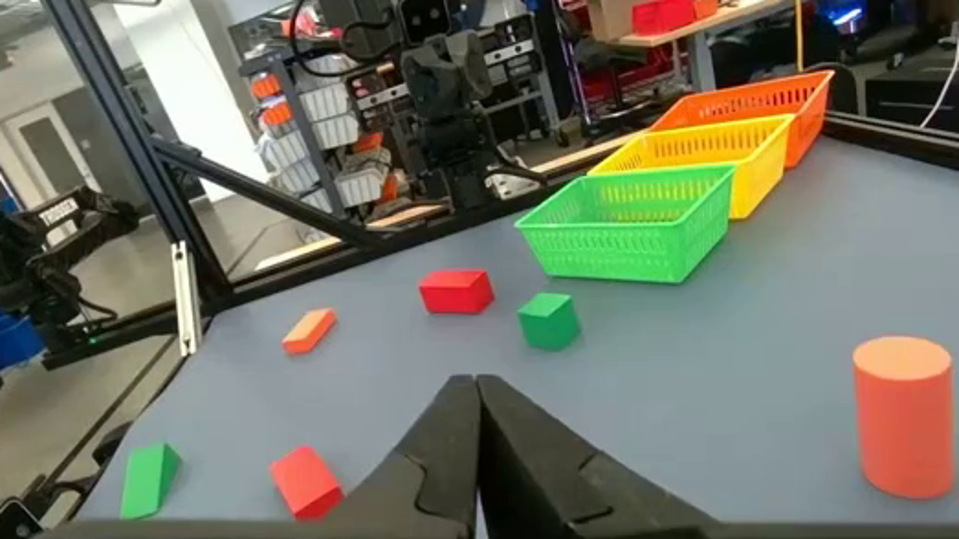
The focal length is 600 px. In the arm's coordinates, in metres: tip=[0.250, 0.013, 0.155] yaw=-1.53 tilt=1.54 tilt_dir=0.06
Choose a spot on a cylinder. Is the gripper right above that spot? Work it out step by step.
Cylinder: at (903, 365)
Where the gripper would land: below the picture
Offset right in the picture ≈ 0.134 m
Offset up in the picture ≈ 0.088 m
Picture right, in the arm's axes = (cos(yaw), sin(yaw)) = (cos(-1.53), sin(-1.53)) = (0.041, -0.999)
Picture up, in the arm's axes = (-sin(yaw), cos(yaw)) = (0.999, 0.041)
Move = offset right × picture right + offset up × picture up = 0.134 × (0.041, -0.999) + 0.088 × (0.999, 0.041) = (0.093, -0.130) m
New position = tip + move = (0.250, 0.013) + (0.093, -0.130) = (0.343, -0.117) m
Length of the move = √(0.093² + (-0.130)²) = 0.160 m
Lined up (within 0.02 m)? 0.160 ≥ 0.02, so no
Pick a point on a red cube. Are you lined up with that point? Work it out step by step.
Red cube: at (455, 290)
Where the gripper would land: below the picture
Offset right in the picture ≈ -0.025 m
Offset up in the picture ≈ 0.370 m
Picture right, in the arm's axes = (cos(yaw), sin(yaw)) = (cos(-1.53), sin(-1.53)) = (0.041, -0.999)
Picture up, in the arm's axes = (-sin(yaw), cos(yaw)) = (0.999, 0.041)
Move = offset right × picture right + offset up × picture up = -0.025 × (0.041, -0.999) + 0.370 × (0.999, 0.041) = (0.369, 0.040) m
New position = tip + move = (0.250, 0.013) + (0.369, 0.040) = (0.619, 0.053) m
Length of the move = √(0.369² + 0.040²) = 0.371 m
Lined up (within 0.02 m)? 0.371 ≥ 0.02, so no
